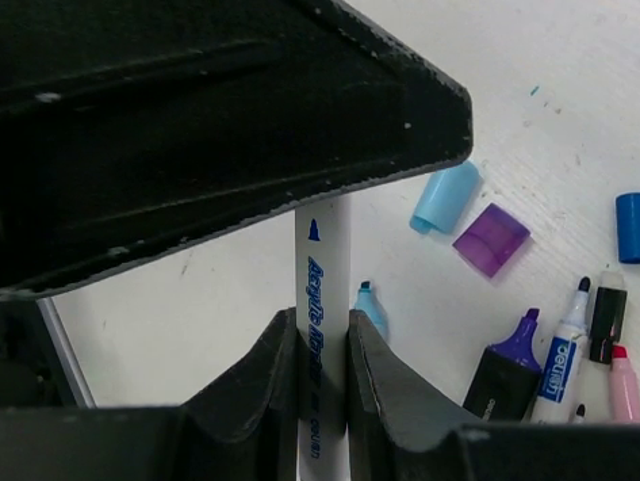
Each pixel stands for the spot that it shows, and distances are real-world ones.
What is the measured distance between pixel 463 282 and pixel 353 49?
0.22 meters

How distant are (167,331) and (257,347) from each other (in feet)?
0.90

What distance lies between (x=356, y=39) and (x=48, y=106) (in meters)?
0.04

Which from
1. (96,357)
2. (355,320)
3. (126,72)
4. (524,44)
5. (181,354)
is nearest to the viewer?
(126,72)

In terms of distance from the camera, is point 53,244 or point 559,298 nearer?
point 53,244

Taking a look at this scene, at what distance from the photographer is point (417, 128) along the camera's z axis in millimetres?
85

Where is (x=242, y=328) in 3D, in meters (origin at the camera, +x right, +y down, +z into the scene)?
(-0.049, 0.056, 0.338)

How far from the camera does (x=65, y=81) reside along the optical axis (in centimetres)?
7.0

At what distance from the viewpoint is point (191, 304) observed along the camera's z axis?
0.36 meters

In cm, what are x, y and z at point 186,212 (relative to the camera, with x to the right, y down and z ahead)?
(-2.0, -0.4, 8.0)

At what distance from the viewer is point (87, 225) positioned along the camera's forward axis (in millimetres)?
78

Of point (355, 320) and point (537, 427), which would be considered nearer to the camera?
point (537, 427)

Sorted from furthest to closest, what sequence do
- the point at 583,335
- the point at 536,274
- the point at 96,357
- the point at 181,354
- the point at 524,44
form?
the point at 96,357 → the point at 181,354 → the point at 524,44 → the point at 536,274 → the point at 583,335

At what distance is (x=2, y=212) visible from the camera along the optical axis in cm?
7.3

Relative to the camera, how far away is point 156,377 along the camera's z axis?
0.36 meters

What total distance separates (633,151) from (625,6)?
3.24 inches

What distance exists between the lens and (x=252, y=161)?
0.263 feet

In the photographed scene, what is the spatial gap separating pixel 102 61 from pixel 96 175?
0.052 ft

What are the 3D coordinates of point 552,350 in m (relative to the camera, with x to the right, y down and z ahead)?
(0.106, 0.050, 0.239)

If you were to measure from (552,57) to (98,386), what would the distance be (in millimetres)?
367

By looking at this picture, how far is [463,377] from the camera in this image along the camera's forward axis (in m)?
0.27

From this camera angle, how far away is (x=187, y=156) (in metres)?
0.08

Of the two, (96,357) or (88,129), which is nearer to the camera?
(88,129)
